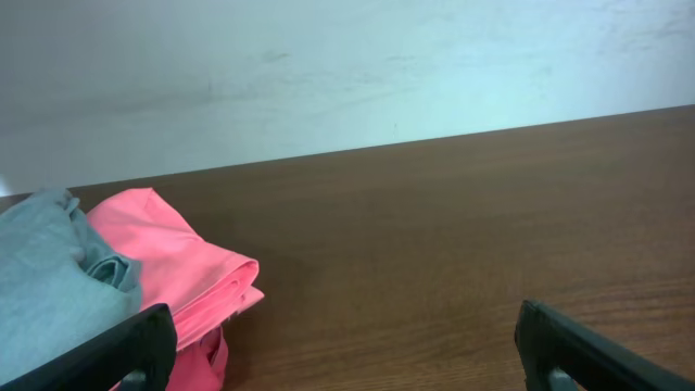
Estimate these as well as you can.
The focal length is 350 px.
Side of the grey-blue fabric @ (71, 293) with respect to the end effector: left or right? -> left
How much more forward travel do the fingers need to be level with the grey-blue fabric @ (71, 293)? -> 6.5 centimetres
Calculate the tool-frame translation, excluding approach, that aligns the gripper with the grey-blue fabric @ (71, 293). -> left by 14.0 centimetres, then down by 4.9 centimetres
